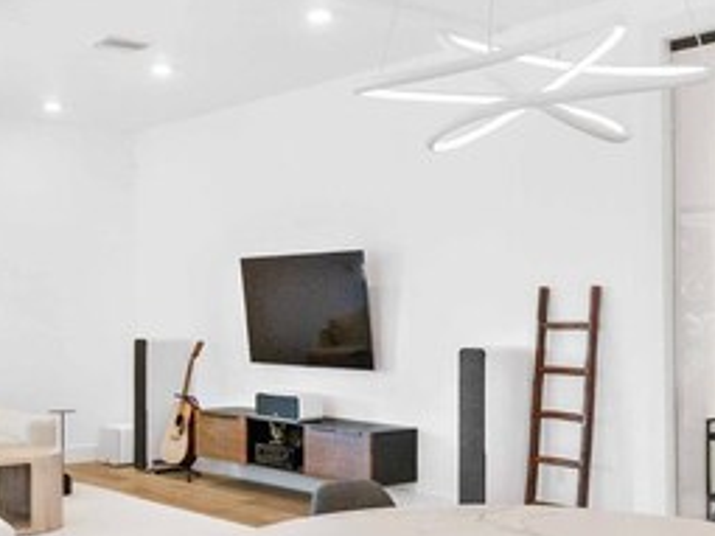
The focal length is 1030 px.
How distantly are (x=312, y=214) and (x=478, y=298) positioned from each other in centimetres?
170

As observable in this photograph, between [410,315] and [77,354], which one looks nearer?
[410,315]

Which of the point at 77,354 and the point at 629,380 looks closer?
the point at 629,380

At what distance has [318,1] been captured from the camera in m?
5.78

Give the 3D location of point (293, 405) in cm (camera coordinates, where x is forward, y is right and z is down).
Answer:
(749, -48, 101)

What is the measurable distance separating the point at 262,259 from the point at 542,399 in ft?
8.68

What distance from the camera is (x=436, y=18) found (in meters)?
6.26

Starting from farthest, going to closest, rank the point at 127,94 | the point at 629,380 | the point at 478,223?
1. the point at 127,94
2. the point at 478,223
3. the point at 629,380

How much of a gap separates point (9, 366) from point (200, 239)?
1974mm

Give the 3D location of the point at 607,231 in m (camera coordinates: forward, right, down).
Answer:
(6.00, 1.35, -0.18)

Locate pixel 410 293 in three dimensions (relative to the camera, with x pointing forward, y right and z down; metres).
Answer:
(7.09, 0.34, 0.18)

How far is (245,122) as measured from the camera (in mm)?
8445

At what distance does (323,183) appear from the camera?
7.75 metres

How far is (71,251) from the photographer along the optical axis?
9.05 m

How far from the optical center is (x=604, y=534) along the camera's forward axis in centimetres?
273

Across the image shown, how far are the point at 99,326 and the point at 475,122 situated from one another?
664cm

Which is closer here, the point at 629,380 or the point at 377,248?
the point at 629,380

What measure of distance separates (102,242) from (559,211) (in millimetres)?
4627

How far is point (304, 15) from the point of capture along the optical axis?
6055mm

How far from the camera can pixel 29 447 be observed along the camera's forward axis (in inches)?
245

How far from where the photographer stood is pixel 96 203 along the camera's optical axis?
928 centimetres

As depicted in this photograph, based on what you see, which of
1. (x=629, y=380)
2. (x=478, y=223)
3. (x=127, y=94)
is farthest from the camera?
(x=127, y=94)

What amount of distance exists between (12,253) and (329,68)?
3.28 meters
